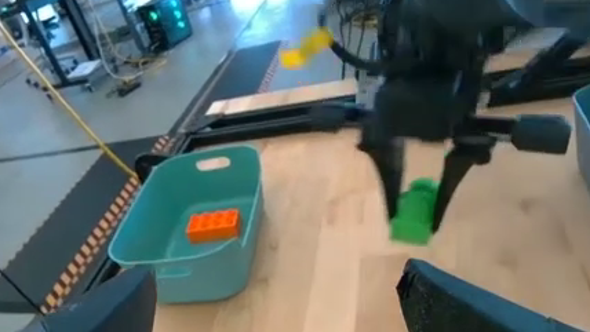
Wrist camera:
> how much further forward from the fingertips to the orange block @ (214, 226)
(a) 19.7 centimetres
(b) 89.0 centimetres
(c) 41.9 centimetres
c
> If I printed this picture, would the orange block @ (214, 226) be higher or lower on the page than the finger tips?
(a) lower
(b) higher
b
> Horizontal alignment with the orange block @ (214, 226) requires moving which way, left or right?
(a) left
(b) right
a
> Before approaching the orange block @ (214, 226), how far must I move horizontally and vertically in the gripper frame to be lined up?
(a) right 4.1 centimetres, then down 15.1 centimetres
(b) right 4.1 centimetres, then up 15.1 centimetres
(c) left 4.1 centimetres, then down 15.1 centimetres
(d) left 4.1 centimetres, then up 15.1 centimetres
c
